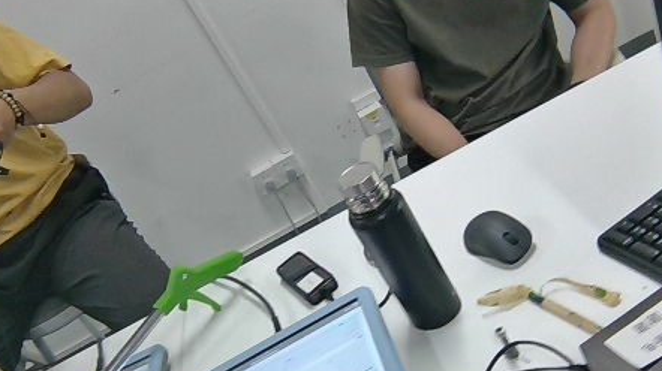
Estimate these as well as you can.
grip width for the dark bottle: 6.5 cm
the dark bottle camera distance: 77.1 cm
